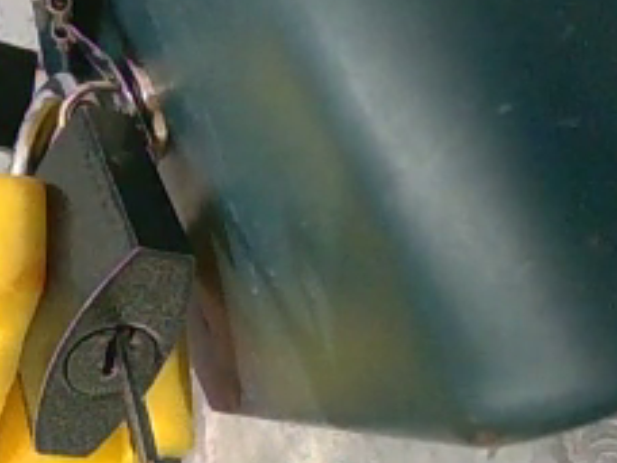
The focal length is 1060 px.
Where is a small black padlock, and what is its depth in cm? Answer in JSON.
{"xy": [117, 272], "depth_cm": 11.0}
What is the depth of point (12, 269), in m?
0.123
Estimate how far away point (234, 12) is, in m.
0.073
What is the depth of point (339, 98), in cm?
5.8
